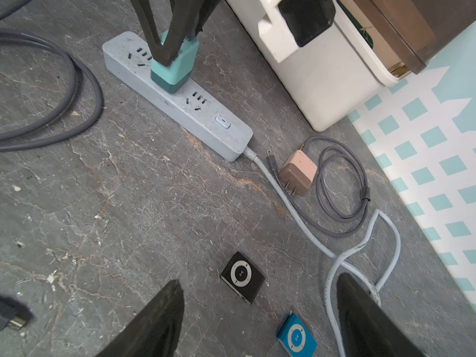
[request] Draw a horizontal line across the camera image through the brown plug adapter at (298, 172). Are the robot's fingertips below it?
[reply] yes
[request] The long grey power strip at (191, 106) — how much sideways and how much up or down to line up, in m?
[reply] left by 0.074 m / up by 0.052 m
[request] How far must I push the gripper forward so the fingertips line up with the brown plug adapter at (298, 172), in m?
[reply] 0.189 m
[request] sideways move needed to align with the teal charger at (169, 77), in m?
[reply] left by 0.086 m
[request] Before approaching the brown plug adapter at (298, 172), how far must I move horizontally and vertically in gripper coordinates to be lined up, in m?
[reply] right by 0.054 m / down by 0.028 m
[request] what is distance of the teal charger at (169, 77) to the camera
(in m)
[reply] 0.200 m
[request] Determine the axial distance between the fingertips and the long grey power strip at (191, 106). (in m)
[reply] 0.177 m
